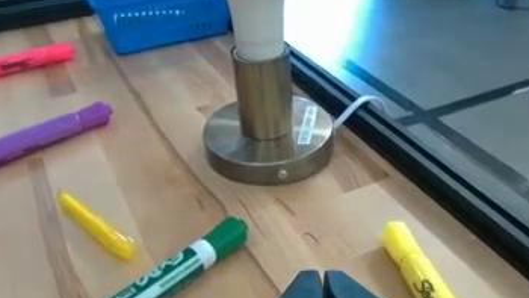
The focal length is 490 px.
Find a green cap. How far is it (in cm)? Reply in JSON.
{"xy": [227, 238], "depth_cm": 29.1}
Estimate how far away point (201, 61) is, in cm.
50.7
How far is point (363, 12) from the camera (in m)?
2.996
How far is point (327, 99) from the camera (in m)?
0.420
